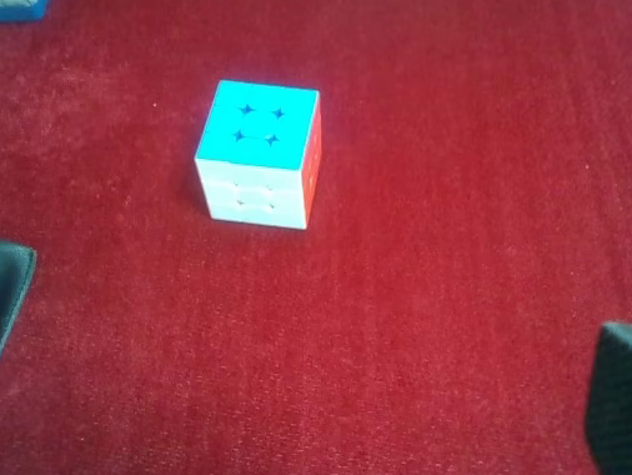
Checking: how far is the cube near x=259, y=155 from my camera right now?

384 millimetres

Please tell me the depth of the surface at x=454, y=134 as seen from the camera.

459 millimetres

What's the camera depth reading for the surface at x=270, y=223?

426 millimetres

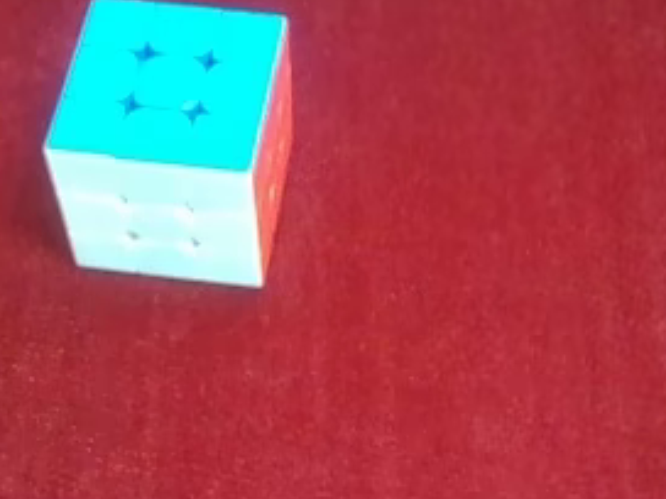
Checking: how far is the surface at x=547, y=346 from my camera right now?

414 millimetres

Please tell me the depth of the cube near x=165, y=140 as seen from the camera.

384 millimetres

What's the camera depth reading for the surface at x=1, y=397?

406 millimetres

